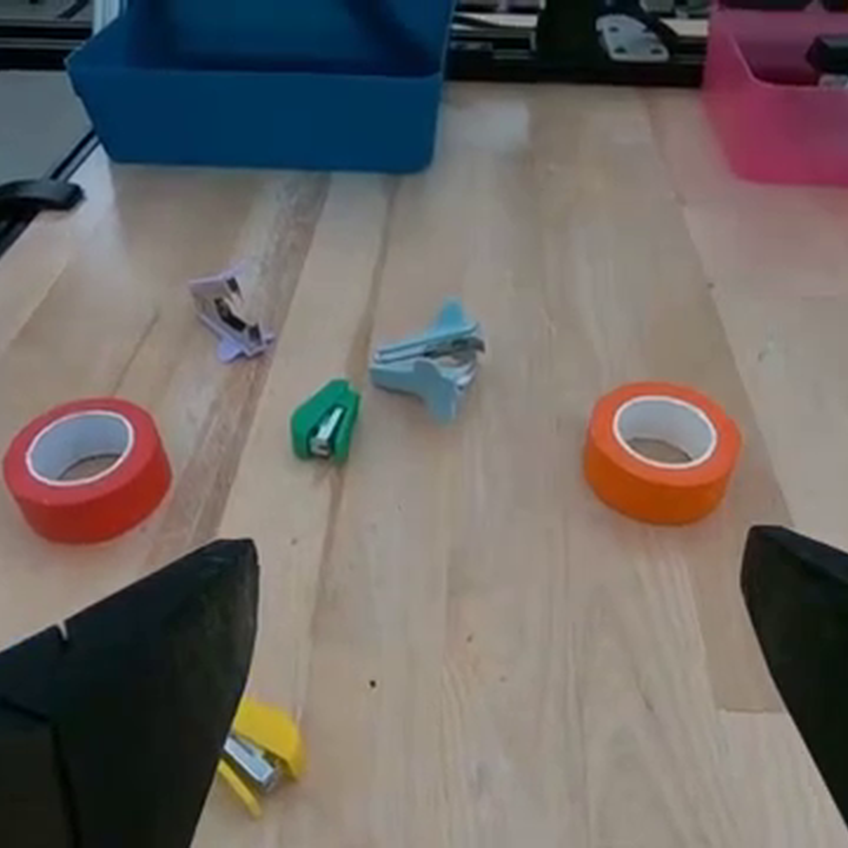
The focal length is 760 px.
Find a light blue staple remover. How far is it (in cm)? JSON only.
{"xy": [420, 366], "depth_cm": 34.9}
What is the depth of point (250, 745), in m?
0.232
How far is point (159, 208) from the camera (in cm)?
49.8
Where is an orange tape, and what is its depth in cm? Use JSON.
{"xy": [663, 493], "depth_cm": 30.0}
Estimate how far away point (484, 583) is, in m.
0.291
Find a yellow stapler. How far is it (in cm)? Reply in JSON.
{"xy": [265, 743], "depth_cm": 23.2}
